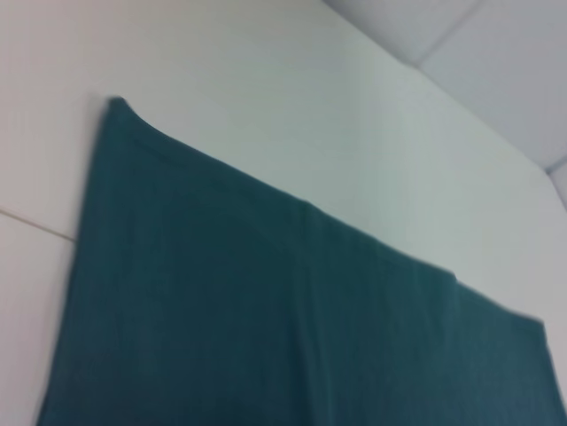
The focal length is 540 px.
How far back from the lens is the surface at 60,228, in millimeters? 302mm.
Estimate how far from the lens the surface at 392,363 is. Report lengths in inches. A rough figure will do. 17in.
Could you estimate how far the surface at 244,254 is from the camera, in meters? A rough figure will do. 0.38m.
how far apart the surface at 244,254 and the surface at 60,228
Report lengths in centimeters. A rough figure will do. 13cm.
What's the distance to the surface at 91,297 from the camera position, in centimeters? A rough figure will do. 29cm.
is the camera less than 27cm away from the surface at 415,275 No.
